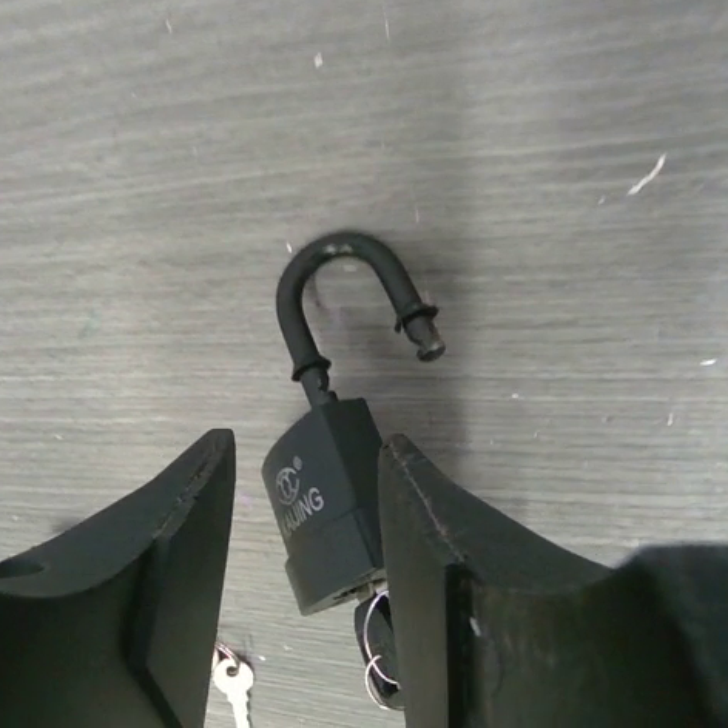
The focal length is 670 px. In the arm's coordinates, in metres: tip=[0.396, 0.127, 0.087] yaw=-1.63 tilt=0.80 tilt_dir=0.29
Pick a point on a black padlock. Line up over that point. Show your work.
Black padlock: at (321, 461)
Spot straight below the gripper: (349, 415)
Error right in the image ≈ -0.006 m
Error up in the image ≈ -0.012 m
Image right, in the arm's axes = (cos(yaw), sin(yaw)) = (cos(-1.63), sin(-1.63)) = (-0.059, -0.998)
Image up, in the arm's axes = (-sin(yaw), cos(yaw)) = (0.998, -0.059)
Move = error right × image right + error up × image up = -0.006 × (-0.059, -0.998) + (-0.012) × (0.998, -0.059) = (-0.012, 0.007) m
New position = tip + move = (0.396, 0.127) + (-0.012, 0.007) = (0.384, 0.134) m
Distance to move = √((-0.012)² + 0.007²) = 0.014 m
Lined up to begin with (within 0.02 m)? 0.014 < 0.02, so yes
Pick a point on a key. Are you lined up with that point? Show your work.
Key: at (230, 674)
Spot straight below the gripper: (349, 415)
Error right in the image ≈ -0.056 m
Error up in the image ≈ -0.112 m
Image right, in the arm's axes = (cos(yaw), sin(yaw)) = (cos(-1.63), sin(-1.63)) = (-0.059, -0.998)
Image up, in the arm's axes = (-sin(yaw), cos(yaw)) = (0.998, -0.059)
Move = error right × image right + error up × image up = -0.056 × (-0.059, -0.998) + (-0.112) × (0.998, -0.059) = (-0.108, 0.062) m
New position = tip + move = (0.396, 0.127) + (-0.108, 0.062) = (0.288, 0.189) m
Distance to move = √((-0.108)² + 0.062²) = 0.125 m
Lined up (within 0.02 m)? 0.125 ≥ 0.02, so no
